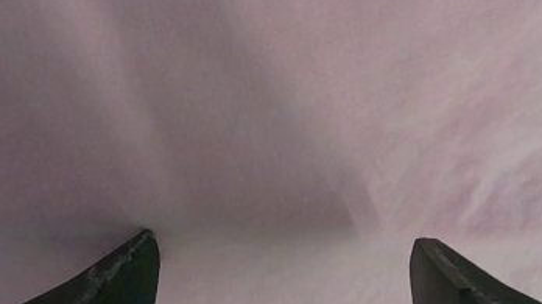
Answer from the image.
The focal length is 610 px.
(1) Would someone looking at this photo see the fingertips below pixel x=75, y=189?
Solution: Yes.
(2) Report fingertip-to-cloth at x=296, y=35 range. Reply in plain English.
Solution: It's 5.1 cm.
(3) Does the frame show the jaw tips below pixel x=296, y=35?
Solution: Yes.
